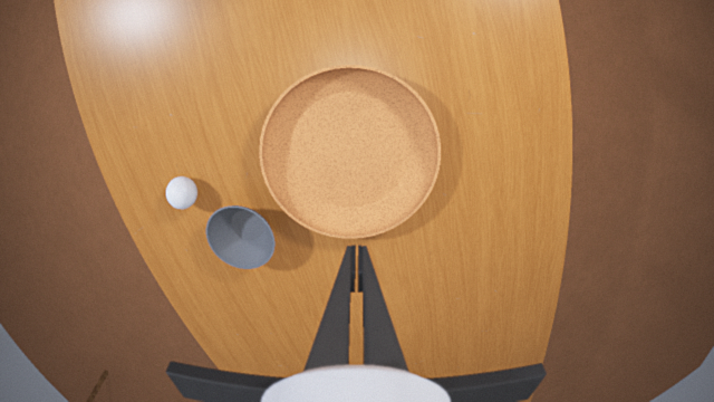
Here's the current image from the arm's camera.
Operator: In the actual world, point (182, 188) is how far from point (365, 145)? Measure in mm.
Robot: 217 mm.
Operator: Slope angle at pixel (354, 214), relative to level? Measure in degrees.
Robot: 25°.
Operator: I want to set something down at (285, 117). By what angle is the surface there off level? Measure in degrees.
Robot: 31°.
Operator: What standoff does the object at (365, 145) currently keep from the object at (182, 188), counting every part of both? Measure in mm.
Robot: 94 mm.
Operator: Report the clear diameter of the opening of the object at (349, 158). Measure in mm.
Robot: 186 mm.
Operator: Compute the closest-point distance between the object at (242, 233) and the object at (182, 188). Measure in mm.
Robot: 31 mm.
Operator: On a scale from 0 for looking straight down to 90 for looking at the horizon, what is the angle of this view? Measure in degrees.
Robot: 25°.
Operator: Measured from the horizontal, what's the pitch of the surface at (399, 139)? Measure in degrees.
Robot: 0°.
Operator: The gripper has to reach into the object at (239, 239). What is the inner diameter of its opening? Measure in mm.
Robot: 83 mm.
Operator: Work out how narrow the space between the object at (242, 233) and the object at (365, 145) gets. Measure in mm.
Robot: 23 mm.
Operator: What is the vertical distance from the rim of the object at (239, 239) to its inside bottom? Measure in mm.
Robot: 33 mm.
